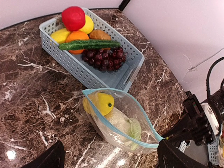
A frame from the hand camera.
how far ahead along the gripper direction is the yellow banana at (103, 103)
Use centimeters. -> 12.0 cm.
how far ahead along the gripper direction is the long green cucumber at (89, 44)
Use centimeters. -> 26.0 cm.
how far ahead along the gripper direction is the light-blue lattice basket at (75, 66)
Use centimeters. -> 22.5 cm.
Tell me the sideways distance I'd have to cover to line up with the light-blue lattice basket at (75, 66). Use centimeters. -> 8.9 cm left.
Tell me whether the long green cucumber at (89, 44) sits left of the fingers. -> Yes.
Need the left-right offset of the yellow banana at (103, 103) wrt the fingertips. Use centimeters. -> 1.3 cm left.
